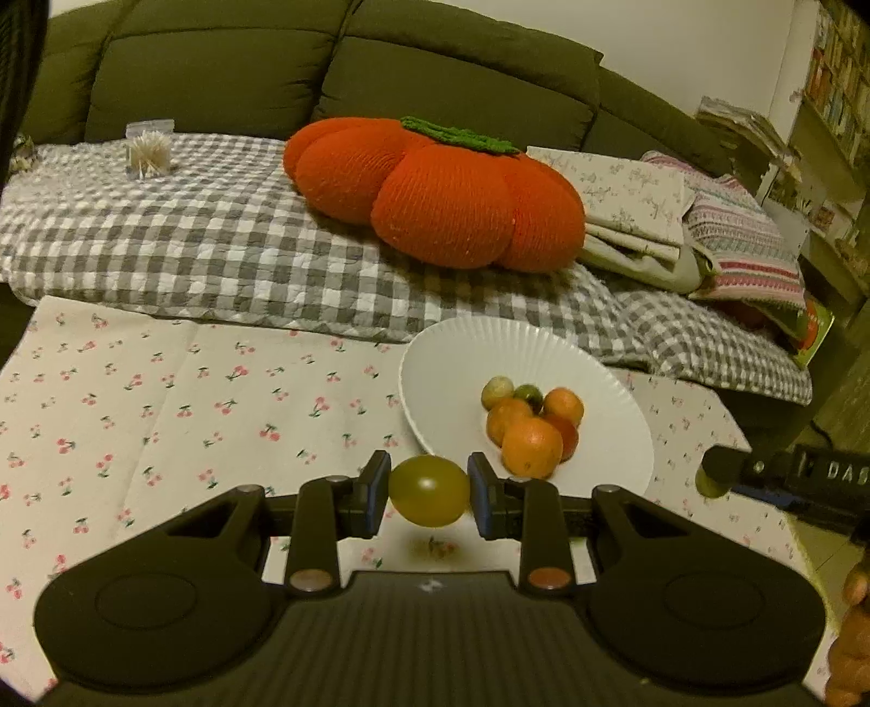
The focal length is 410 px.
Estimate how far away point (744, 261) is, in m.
0.531
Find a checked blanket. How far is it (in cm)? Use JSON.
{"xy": [191, 245], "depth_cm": 31.2}
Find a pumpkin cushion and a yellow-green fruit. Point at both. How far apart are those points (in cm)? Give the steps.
Pumpkin cushion: pixel (435, 190), depth: about 32.6 cm
Yellow-green fruit: pixel (428, 491), depth: about 14.4 cm
Offset across the image: about 19.7 cm
Depth offset = 32.6 - 14.4 = 18.2 cm
Straight-line distance = sqrt(offset across the image^2 + depth offset^2) = sqrt(19.7^2 + 18.2^2) = 26.8 cm
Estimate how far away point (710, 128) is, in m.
0.896
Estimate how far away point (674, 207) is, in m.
0.545
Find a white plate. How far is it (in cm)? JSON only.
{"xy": [435, 375], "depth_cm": 31.1}
